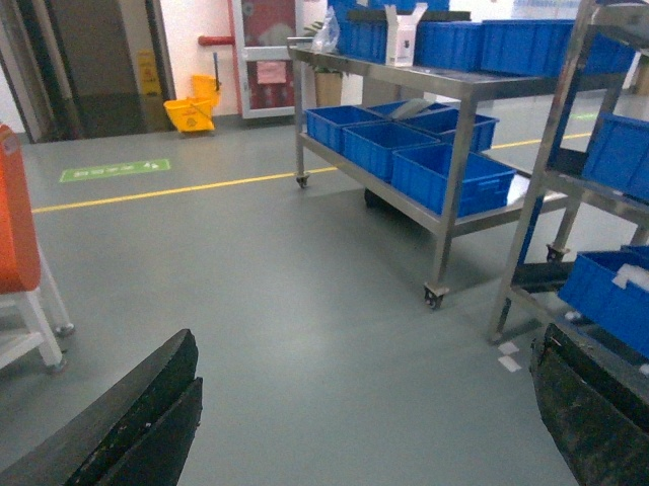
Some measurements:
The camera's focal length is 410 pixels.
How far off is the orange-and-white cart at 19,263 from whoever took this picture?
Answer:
About 42.2 inches.
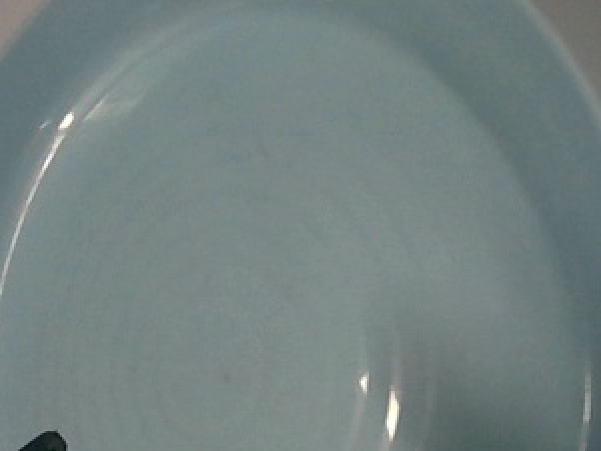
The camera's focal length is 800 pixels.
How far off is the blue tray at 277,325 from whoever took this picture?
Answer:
About 6.4 inches.
